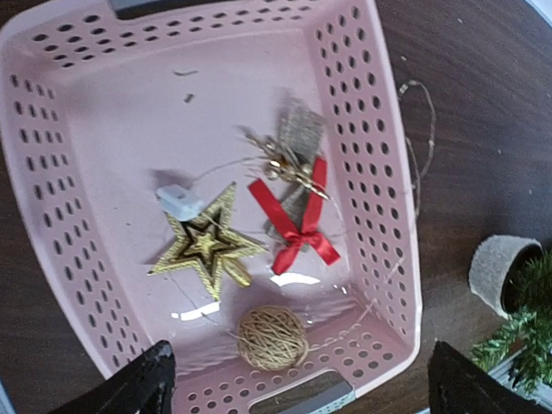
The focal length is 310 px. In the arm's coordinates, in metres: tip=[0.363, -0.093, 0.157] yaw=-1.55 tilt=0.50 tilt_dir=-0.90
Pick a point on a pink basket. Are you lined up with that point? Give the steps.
Pink basket: pixel (97, 120)
Spot straight below the gripper: (227, 251)
Error right in the picture ≈ -0.093 m
Error up in the picture ≈ 0.099 m
Picture right, in the arm's axes = (cos(yaw), sin(yaw)) = (cos(-1.55), sin(-1.55)) = (0.021, -1.000)
Picture up, in the arm's axes = (-sin(yaw), cos(yaw)) = (1.000, 0.021)
Move = error right · picture right + error up · picture up = -0.093 · (0.021, -1.000) + 0.099 · (1.000, 0.021) = (0.097, 0.095) m
Goal = tip + move = (0.363, -0.093) + (0.097, 0.095) = (0.460, 0.002) m
Distance to move = √(0.097² + 0.095²) = 0.136 m
Lined up (within 0.02 m)? 0.136 ≥ 0.02, so no
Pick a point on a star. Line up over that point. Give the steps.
Star: pixel (207, 246)
Spot straight below the gripper: (227, 251)
Error right in the picture ≈ -0.015 m
Error up in the picture ≈ 0.005 m
Picture right, in the arm's axes = (cos(yaw), sin(yaw)) = (cos(-1.55), sin(-1.55)) = (0.021, -1.000)
Picture up, in the arm's axes = (-sin(yaw), cos(yaw)) = (1.000, 0.021)
Move = error right · picture right + error up · picture up = -0.015 · (0.021, -1.000) + 0.005 · (1.000, 0.021) = (0.005, 0.015) m
Goal = tip + move = (0.363, -0.093) + (0.005, 0.015) = (0.368, -0.078) m
Distance to move = √(0.005² + 0.015²) = 0.016 m
Lined up to begin with (within 0.02 m)? 0.016 < 0.02, so yes
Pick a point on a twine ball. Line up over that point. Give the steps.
Twine ball: pixel (271, 343)
Spot straight below the gripper: (227, 251)
Error right in the picture ≈ 0.021 m
Error up in the picture ≈ -0.061 m
Picture right, in the arm's axes = (cos(yaw), sin(yaw)) = (cos(-1.55), sin(-1.55)) = (0.021, -1.000)
Picture up, in the arm's axes = (-sin(yaw), cos(yaw)) = (1.000, 0.021)
Move = error right · picture right + error up · picture up = 0.021 · (0.021, -1.000) + (-0.061) · (1.000, 0.021) = (-0.061, -0.022) m
Goal = tip + move = (0.363, -0.093) + (-0.061, -0.022) = (0.302, -0.115) m
Distance to move = √((-0.061)² + (-0.022)²) = 0.065 m
Lined up to begin with (within 0.02 m)? 0.065 ≥ 0.02, so no
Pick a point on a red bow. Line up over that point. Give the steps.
Red bow: pixel (282, 222)
Spot straight below the gripper: (227, 251)
Error right in the picture ≈ 0.042 m
Error up in the picture ≈ 0.020 m
Picture right, in the arm's axes = (cos(yaw), sin(yaw)) = (cos(-1.55), sin(-1.55)) = (0.021, -1.000)
Picture up, in the arm's axes = (-sin(yaw), cos(yaw)) = (1.000, 0.021)
Move = error right · picture right + error up · picture up = 0.042 · (0.021, -1.000) + 0.020 · (1.000, 0.021) = (0.021, -0.042) m
Goal = tip + move = (0.363, -0.093) + (0.021, -0.042) = (0.384, -0.135) m
Distance to move = √(0.021² + (-0.042)²) = 0.047 m
Lined up to begin with (within 0.02 m)? 0.047 ≥ 0.02, so no
